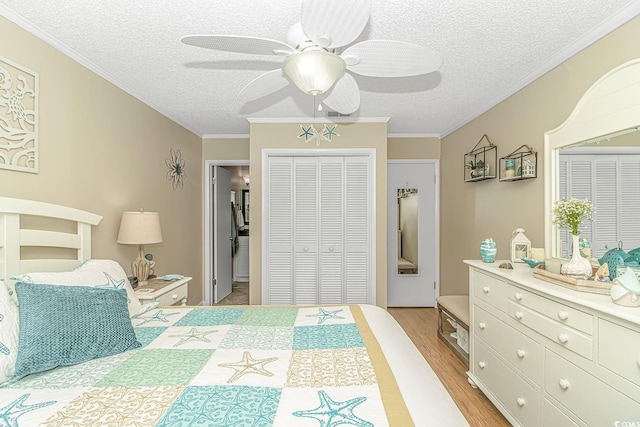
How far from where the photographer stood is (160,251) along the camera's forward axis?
11.2 ft

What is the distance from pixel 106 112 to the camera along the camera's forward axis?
2580mm

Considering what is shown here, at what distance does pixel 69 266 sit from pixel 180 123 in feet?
7.67

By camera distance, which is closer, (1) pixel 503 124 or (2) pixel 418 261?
(1) pixel 503 124

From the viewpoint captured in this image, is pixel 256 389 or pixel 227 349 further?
pixel 227 349

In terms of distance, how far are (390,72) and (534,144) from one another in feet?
5.26

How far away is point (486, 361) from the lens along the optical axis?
2.32 m

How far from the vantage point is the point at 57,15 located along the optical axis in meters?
1.81

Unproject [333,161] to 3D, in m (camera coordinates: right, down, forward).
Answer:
(0.17, -0.64, 3.90)

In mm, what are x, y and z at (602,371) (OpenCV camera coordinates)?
(1231, 688, 1381)

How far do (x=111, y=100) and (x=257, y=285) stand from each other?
2419mm

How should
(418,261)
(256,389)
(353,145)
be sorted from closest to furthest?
(256,389), (353,145), (418,261)

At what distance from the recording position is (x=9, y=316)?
1.31m

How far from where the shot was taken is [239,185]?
6.54 meters

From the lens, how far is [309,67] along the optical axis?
1.42 metres

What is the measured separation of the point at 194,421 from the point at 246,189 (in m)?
5.96

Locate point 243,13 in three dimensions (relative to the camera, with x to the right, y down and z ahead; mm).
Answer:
(-431, -1127, 1786)

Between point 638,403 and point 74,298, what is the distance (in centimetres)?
234

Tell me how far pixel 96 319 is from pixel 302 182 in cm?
277

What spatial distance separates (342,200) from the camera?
3906mm

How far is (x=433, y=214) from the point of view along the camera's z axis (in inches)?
180

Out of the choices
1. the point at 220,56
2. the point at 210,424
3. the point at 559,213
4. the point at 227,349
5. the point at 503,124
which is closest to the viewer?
the point at 210,424
